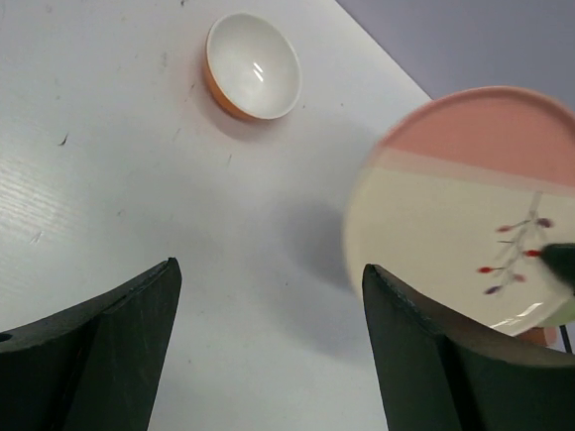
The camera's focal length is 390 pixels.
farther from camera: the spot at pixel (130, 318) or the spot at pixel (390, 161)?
spot at pixel (390, 161)
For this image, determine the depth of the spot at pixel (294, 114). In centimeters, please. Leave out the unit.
50.8
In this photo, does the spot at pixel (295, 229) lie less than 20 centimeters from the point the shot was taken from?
no
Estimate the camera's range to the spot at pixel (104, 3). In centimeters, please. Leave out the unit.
38.4
